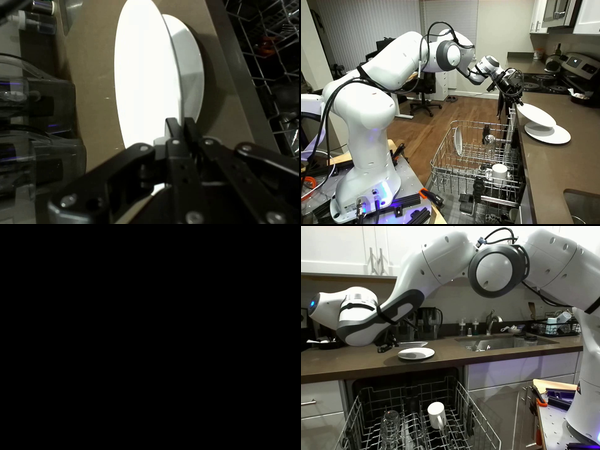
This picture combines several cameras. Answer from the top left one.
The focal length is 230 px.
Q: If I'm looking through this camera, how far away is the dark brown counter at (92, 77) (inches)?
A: 21.4
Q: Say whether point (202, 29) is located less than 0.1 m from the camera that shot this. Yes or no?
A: No
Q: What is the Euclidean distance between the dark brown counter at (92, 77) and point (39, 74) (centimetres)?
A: 16.2
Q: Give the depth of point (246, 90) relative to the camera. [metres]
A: 0.258
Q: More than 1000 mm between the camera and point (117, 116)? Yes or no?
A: No
